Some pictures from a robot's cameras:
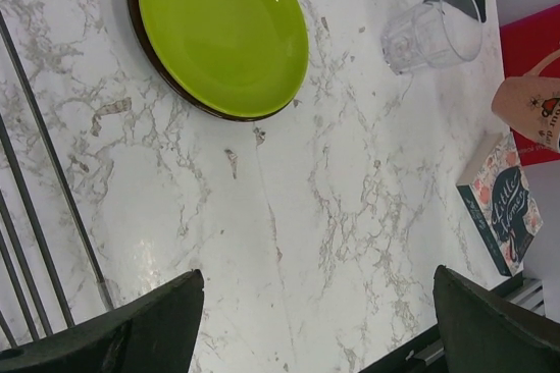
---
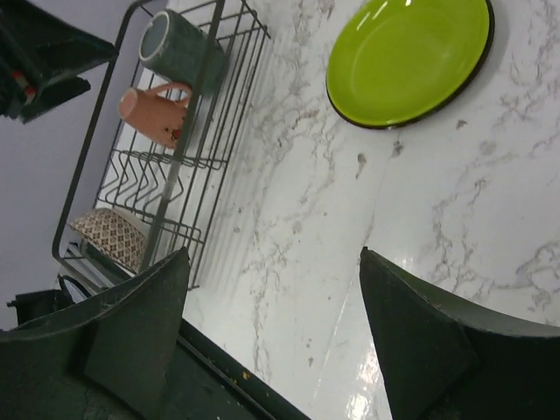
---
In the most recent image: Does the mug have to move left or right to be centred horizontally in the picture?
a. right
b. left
a. right
